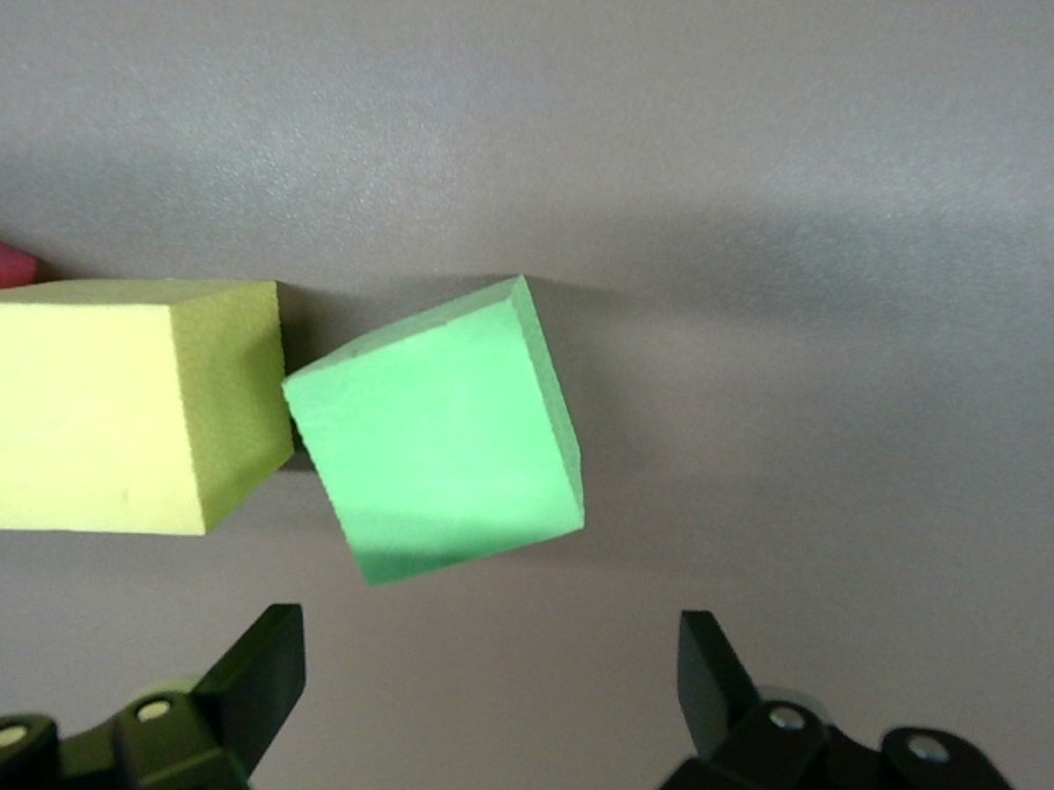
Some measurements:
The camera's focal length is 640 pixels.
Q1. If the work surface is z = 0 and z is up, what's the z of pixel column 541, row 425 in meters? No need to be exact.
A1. approx. 0.06 metres

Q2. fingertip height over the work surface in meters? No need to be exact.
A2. approx. 0.07 metres

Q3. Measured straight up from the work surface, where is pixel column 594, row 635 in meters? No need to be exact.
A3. approx. 0.00 metres

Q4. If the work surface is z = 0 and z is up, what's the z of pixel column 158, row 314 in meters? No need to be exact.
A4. approx. 0.06 metres

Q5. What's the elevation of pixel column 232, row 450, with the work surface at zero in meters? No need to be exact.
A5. approx. 0.04 metres

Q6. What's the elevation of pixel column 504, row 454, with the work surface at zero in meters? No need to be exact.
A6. approx. 0.06 metres

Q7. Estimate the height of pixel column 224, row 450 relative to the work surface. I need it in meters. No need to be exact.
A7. approx. 0.04 metres

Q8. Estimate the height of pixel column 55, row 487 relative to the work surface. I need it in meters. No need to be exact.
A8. approx. 0.06 metres

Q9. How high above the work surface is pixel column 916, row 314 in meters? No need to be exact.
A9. approx. 0.00 metres

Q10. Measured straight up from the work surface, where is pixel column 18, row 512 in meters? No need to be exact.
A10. approx. 0.06 metres

